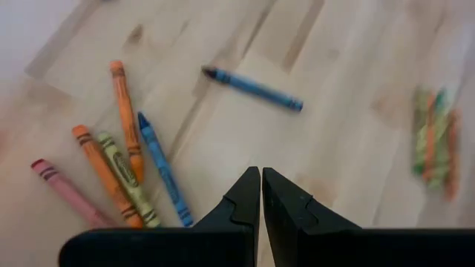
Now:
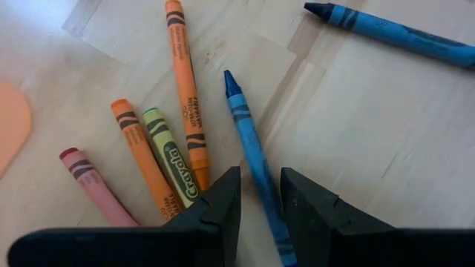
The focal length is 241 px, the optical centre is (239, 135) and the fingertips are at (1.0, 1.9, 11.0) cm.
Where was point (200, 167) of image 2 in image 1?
[138, 167]
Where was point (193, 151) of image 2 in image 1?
[133, 157]
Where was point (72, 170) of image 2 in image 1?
[42, 174]
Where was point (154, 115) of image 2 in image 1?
[105, 135]
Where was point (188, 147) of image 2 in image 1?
[130, 154]
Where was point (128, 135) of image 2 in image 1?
[87, 149]
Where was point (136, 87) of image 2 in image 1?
[89, 116]
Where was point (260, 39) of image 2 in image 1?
[175, 86]
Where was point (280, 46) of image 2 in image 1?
[187, 91]
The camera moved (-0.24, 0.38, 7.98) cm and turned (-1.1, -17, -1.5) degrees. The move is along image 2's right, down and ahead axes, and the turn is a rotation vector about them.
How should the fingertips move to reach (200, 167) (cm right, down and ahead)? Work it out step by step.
Match in image 1: (138, 167)
Lens distortion: small
With the camera's turn undone = (138, 167) rotated by (1.1, 17, 1.5) degrees = (214, 159)
Shift in x = 214 - 200 = 14 px
Pixels from centre = 214 - 239 = -25 px
Depth = (focal length × move right - pixels from centre × move ahead) / shift = (241 × (-0.24) - (-25) × 7.98) / 14 = (-57.84 - (-199.5)) / 14 = 141.66 / 14 = 10.1 cm
Right of the camera = (x - centre x) × depth / focal length = (200 - 239) × 10.1 / 241 = -1.6 cm
Down from the camera = (y - centre y) × depth / focal length = (167 - 135) × 10.1 / 241 = 1.3 cm
From the fingertips = (right, down, depth) - fingertips = (-1.6, 1.3, 10.1) - (1.0, 1.9, 11.0) = (-2.6, -0.6, -0.9) cm
Is that point where the fingertips would close? maybe
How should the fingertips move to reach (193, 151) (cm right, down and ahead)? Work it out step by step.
Match in image 1: (133, 157)
Lens distortion: small
With the camera's turn undone = (133, 157) rotated by (1.1, 17, 1.5) degrees = (210, 149)
Shift in x = 210 - 193 = 17 px
Pixels from centre = 210 - 239 = -29 px
Depth = (focal length × move right - pixels from centre × move ahead) / shift = (241 × (-0.24) - (-29) × 7.98) / 17 = (-57.84 - (-231.42)) / 17 = 173.58 / 17 = 10.2 cm
Right of the camera = (x - centre x) × depth / focal length = (193 - 239) × 10.2 / 241 = -1.9 cm
Down from the camera = (y - centre y) × depth / focal length = (151 - 135) × 10.2 / 241 = 0.7 cm
From the fingertips = (right, down, depth) - fingertips = (-1.9, 0.7, 10.2) - (1.0, 1.9, 11.0) = (-2.9, -1.2, -0.8) cm
Is that point where the fingertips would close? maybe
